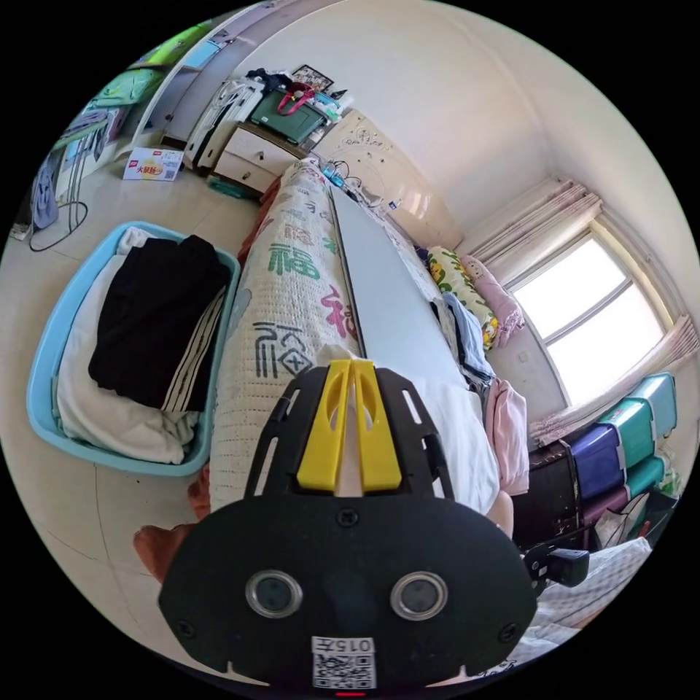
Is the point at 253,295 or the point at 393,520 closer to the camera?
the point at 393,520

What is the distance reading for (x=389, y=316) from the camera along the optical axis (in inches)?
17.05

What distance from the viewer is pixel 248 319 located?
233 millimetres

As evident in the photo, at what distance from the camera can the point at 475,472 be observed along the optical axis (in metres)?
0.311

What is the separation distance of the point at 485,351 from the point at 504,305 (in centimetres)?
46.6

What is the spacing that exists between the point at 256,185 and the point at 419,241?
6.332 feet

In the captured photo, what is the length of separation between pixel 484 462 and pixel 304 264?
549 mm

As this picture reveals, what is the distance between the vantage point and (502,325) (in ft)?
4.689

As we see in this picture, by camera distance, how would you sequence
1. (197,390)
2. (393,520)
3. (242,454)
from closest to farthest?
(393,520)
(242,454)
(197,390)

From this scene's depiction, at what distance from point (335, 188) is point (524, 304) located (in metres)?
2.259

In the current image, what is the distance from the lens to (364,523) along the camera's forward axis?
0.144 ft

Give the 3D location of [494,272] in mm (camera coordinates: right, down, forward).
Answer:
(1546, -932, 1814)

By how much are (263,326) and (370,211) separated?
164.6 centimetres

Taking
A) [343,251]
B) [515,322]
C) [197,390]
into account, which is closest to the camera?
[197,390]

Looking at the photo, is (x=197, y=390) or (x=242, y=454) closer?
(x=242, y=454)

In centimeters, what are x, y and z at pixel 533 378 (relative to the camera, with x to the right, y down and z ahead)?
(167.2, 19.9, 144.7)

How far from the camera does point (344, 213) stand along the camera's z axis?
2.392 feet

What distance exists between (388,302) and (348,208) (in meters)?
0.724

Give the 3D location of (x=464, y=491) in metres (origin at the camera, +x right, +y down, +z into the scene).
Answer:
(0.180, 0.218, 0.260)

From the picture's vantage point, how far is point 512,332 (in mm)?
1566

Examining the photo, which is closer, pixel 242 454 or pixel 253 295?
pixel 242 454

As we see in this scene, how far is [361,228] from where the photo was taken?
75.9 cm

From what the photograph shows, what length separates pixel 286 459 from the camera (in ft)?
0.215
